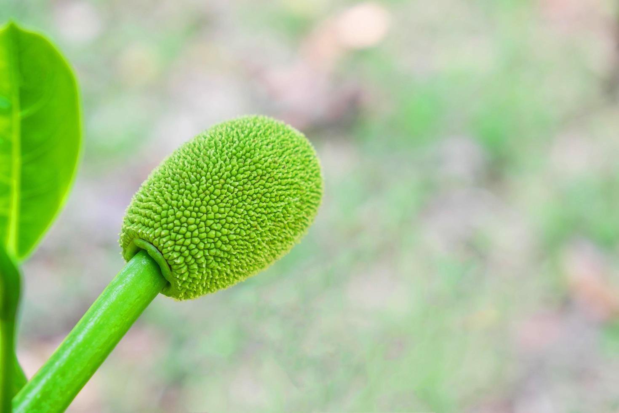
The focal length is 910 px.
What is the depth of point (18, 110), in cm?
26.5
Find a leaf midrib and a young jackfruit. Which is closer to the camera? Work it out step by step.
Leaf midrib: pixel (14, 142), depth ≈ 26.8 cm
Young jackfruit: pixel (224, 205), depth ≈ 24.2 cm
Compare the depths: 24.2 < 26.8
Closer to the camera: young jackfruit
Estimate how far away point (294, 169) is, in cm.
25.6
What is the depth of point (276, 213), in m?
0.248
